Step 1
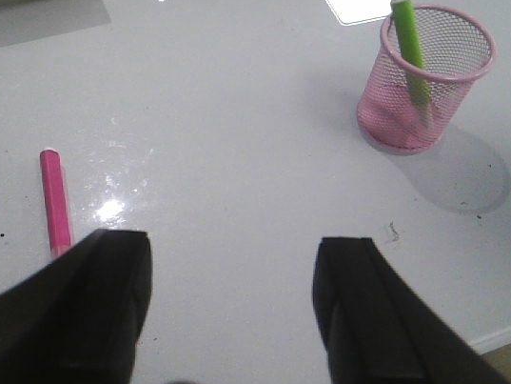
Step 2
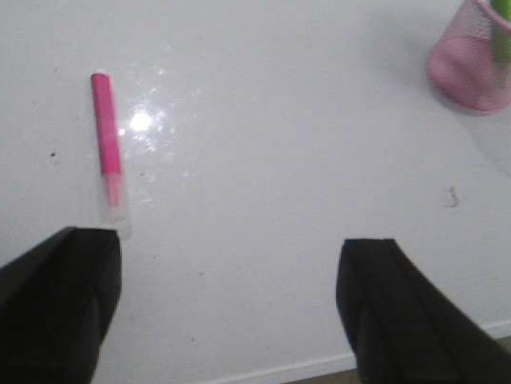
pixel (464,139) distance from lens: 15.4 in
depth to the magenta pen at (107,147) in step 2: 14.0 in
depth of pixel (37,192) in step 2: 13.8 in
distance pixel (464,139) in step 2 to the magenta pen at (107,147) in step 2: 11.4 in
